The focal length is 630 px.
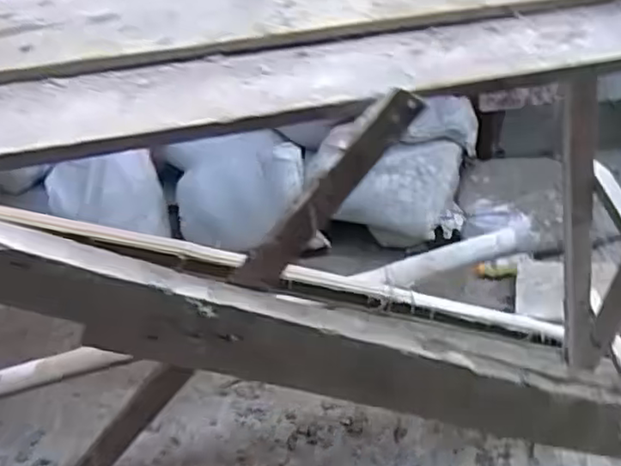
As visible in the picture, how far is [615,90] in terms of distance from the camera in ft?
5.91

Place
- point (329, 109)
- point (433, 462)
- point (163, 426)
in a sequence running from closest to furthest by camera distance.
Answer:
point (329, 109) < point (433, 462) < point (163, 426)

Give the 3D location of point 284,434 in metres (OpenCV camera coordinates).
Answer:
(-0.046, 0.485, 1.717)

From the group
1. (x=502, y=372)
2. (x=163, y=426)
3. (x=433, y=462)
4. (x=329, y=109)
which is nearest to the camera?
(x=329, y=109)

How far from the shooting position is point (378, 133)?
0.47m

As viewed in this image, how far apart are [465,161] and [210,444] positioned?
3.538 ft

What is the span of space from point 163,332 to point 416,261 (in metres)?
0.79

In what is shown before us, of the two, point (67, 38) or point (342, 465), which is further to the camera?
point (342, 465)

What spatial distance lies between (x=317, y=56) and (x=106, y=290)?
24.7cm

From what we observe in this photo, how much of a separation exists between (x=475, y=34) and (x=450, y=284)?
4.765ft

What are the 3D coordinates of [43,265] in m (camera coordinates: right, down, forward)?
(-0.193, 0.018, 0.534)

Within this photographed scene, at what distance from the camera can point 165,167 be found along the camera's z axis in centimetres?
211.5

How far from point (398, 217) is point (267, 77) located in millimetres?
1448

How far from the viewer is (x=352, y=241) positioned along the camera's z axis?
2018 millimetres

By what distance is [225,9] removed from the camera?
58.9 centimetres

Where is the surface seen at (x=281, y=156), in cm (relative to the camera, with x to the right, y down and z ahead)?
(-8.3, -23.8, 198.2)

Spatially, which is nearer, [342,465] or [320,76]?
[320,76]

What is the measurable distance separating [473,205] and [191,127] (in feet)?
4.95

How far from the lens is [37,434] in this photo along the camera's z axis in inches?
73.35

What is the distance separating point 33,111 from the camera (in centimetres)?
55.6

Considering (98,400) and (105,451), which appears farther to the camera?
(98,400)

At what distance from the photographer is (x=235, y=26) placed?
0.57m

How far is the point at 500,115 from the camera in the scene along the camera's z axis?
76.92 inches
